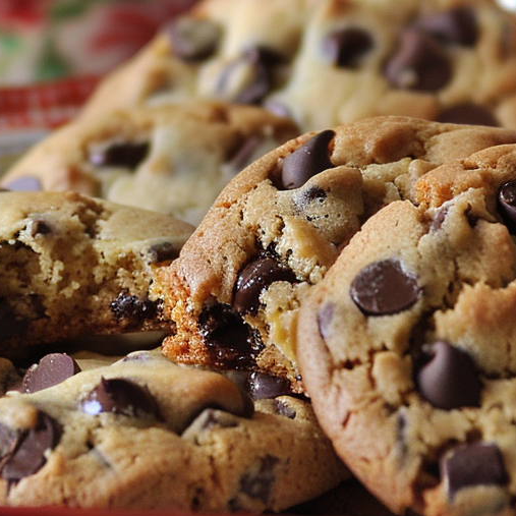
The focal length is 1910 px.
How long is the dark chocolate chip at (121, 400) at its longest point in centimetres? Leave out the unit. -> 1.1
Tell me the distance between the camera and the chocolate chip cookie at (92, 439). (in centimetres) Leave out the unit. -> 27.9
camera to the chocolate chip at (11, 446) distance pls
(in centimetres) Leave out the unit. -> 27.9
